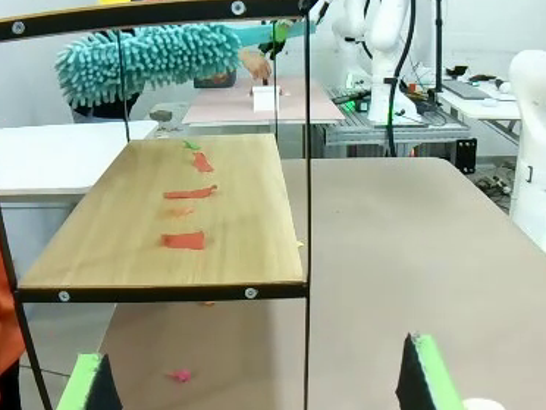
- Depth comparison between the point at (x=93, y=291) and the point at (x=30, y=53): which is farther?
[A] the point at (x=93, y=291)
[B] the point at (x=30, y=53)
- B
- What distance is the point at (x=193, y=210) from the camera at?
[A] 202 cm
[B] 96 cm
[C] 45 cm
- C
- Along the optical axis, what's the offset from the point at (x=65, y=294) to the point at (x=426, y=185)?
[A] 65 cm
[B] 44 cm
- A
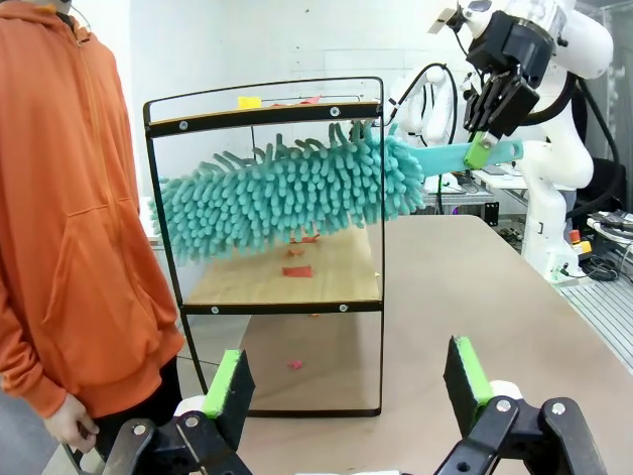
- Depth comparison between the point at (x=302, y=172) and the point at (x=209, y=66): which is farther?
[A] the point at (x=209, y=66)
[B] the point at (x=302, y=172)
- A
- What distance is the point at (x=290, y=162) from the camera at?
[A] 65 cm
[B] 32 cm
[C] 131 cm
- B
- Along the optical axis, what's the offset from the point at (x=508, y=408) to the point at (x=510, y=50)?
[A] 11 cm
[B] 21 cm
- B
